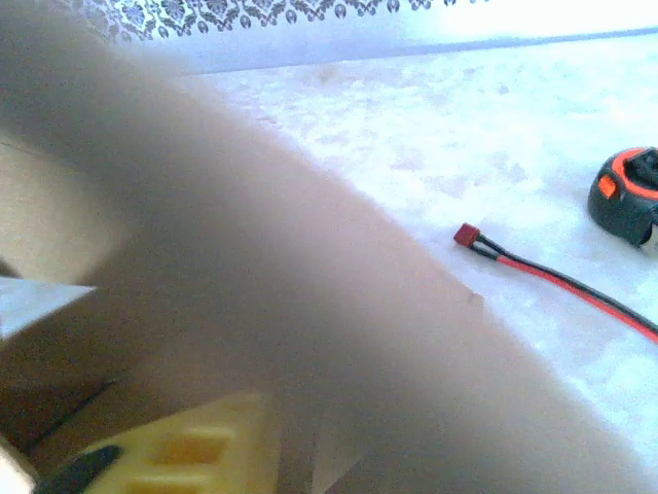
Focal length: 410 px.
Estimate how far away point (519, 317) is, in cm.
22.3
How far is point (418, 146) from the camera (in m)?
0.337
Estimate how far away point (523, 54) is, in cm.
40.2
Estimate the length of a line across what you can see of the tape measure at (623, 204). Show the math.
Actual span: about 5.3 cm
Edges: (623, 151), (623, 238)
Span in the image = 238 - 151 = 87 px
